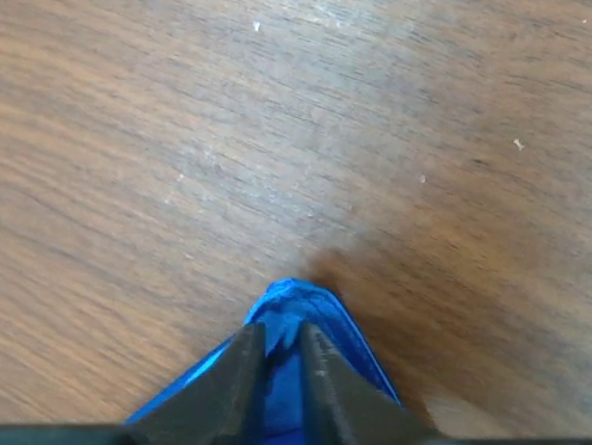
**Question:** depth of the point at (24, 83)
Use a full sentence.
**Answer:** The point at (24, 83) lies at roughly 180 millimetres from the camera.

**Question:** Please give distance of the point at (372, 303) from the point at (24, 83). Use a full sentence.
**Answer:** The 3D distance between the point at (372, 303) and the point at (24, 83) comes to 131 millimetres.

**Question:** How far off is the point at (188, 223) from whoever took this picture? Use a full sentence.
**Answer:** The point at (188, 223) sits 171 millimetres from the camera.

